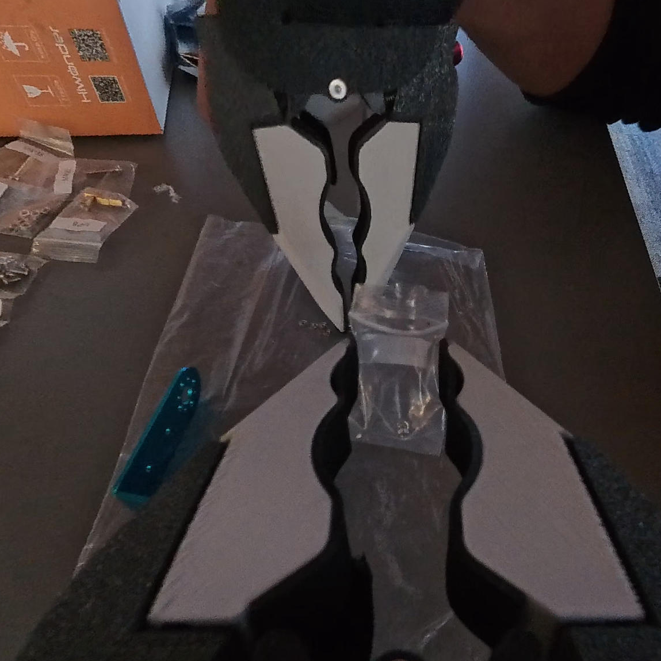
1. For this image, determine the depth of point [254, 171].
7.7 inches
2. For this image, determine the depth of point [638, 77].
12.1 inches
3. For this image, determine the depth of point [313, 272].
8.6 inches
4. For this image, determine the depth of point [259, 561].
2.7 inches
